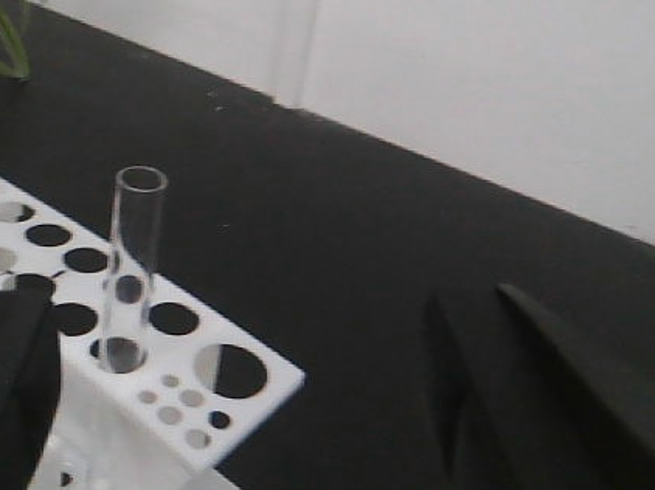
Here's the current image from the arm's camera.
1. Determine the physical width of the test tube located at column 140, row 185. (Unit: centimeters) Just the number.
1.6
2. Where along the depth axis is the test tube located at column 140, row 185, counting from the camera, in centimeters? Just the number.
28.7
